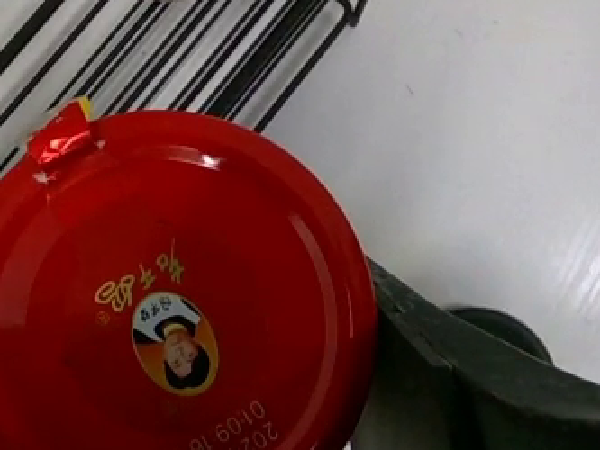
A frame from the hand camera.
The range from the camera to the surface at x=521, y=35 is 432 mm.
From the lens, the surface at x=164, y=67 is about 405 mm away.
The z-distance from the camera to the surface at x=127, y=33 is 405 mm.
The z-distance from the camera to the surface at x=159, y=411 is 103 mm.
The estimated depth of the surface at x=298, y=45 from the camera is 415 mm.
The camera sees the surface at x=500, y=62 at a depth of 429 mm.
From where the picture was taken, the surface at x=208, y=341 is about 105 mm away.
